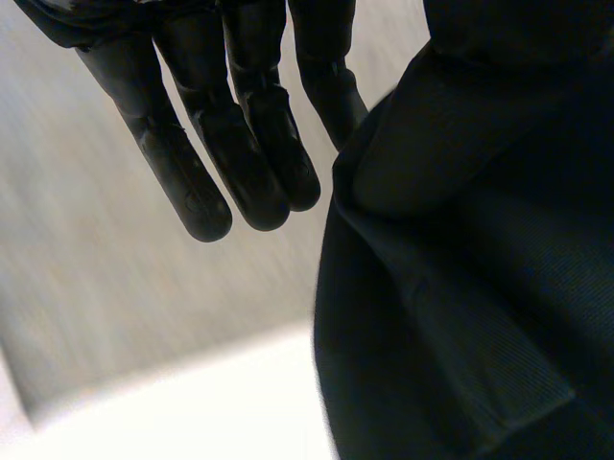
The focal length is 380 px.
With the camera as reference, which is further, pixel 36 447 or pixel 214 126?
pixel 36 447

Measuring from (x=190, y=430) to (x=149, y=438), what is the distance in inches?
2.20

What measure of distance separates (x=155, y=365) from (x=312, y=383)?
29.2 centimetres

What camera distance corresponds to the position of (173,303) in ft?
2.125

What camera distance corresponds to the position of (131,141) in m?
0.610

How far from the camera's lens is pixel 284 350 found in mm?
650

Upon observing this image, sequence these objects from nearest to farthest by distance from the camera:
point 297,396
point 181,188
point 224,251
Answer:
1. point 181,188
2. point 297,396
3. point 224,251

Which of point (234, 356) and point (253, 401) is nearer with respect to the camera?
point (253, 401)

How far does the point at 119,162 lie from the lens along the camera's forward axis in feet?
1.996

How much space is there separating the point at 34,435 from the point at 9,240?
30.0 centimetres

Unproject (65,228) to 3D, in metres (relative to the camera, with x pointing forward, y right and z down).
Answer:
(0.600, -0.389, -0.007)

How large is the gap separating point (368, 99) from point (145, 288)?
1.706 ft

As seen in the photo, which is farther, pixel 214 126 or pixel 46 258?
pixel 46 258

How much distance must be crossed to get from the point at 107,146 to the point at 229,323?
36.0 centimetres

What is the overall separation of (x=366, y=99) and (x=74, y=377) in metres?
0.701

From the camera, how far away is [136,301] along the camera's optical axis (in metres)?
0.634

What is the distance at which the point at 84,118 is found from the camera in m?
0.591

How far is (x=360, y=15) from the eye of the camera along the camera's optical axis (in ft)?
2.212

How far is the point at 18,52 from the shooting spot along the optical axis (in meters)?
0.563

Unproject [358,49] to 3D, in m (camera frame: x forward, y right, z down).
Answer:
(0.679, 0.091, -0.334)

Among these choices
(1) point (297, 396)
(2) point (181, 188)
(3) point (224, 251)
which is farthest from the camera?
(3) point (224, 251)

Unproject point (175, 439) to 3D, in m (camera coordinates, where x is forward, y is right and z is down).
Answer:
(0.478, -0.170, 0.264)

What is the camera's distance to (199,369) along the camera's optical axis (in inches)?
25.53
